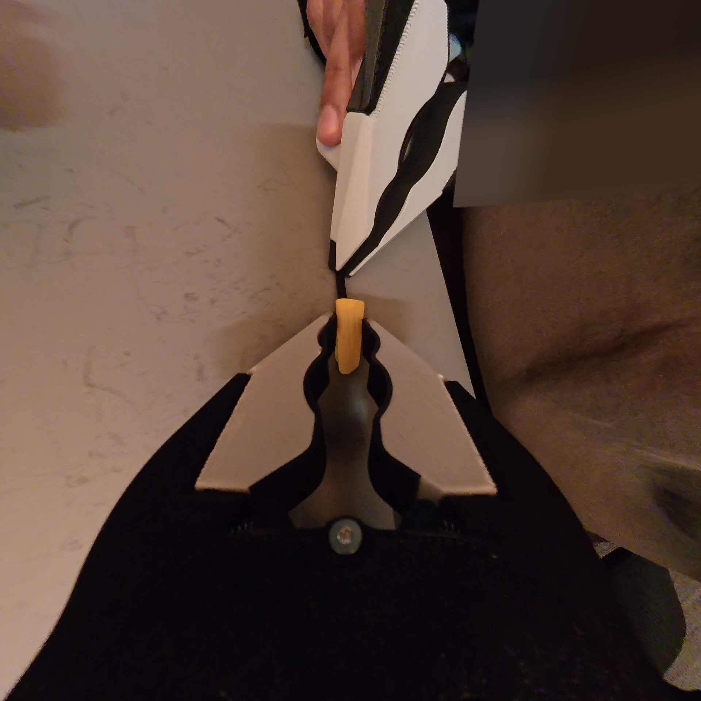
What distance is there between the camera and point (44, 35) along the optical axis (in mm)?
135

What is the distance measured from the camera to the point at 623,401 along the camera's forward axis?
0.116 meters

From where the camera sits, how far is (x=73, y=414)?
0.110 m

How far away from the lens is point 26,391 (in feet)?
0.349

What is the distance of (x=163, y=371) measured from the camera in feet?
0.402

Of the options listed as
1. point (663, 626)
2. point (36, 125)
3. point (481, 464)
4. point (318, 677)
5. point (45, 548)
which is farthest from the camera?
point (663, 626)

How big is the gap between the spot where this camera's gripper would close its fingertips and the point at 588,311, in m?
0.112

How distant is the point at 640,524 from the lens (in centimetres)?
13.2

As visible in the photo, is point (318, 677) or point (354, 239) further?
point (354, 239)

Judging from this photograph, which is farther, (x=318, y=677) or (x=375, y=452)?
(x=375, y=452)

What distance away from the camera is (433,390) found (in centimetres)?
9.0

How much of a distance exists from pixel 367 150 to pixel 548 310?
114 millimetres

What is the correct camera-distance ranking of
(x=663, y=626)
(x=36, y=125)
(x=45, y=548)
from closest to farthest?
(x=45, y=548)
(x=36, y=125)
(x=663, y=626)

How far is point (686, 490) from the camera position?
109 millimetres

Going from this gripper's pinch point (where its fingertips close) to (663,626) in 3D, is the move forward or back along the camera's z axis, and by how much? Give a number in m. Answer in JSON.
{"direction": "forward", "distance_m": 0.110}

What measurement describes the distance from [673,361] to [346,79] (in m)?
0.174

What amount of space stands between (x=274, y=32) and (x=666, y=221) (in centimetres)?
23.6

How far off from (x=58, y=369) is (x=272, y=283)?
9.0cm

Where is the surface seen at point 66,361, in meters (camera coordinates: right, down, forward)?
(-0.108, 0.004, 0.112)

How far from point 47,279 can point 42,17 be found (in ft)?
0.426

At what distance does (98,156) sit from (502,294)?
0.206m

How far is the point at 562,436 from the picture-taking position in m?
0.141

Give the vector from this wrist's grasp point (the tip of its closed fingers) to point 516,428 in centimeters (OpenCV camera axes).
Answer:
(8.9, 5.6, 0.5)

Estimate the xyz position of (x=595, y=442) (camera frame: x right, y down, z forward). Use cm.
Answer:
(10.6, 4.0, 12.8)

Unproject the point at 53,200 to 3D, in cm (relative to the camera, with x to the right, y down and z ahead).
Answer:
(-12.4, -6.2, 12.2)

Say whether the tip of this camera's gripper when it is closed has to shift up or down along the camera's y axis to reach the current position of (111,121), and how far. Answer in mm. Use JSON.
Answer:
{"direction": "up", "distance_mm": 93}

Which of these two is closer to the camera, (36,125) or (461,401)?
(461,401)
